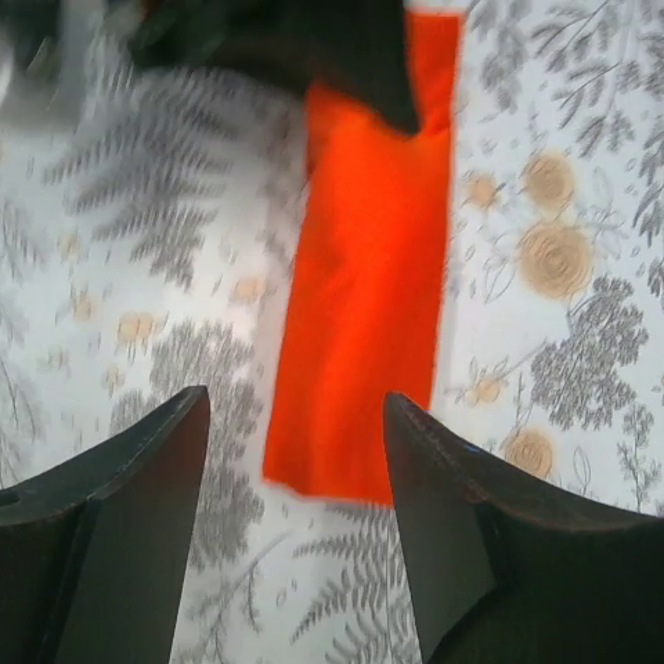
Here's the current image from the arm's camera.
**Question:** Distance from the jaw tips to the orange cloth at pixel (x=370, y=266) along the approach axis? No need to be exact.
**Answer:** 0.08 meters.

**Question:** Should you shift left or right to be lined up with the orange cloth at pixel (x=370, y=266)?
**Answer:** Right.

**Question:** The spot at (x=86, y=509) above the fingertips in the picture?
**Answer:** No.

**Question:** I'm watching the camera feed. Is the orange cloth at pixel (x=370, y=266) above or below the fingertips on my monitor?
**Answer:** Above.

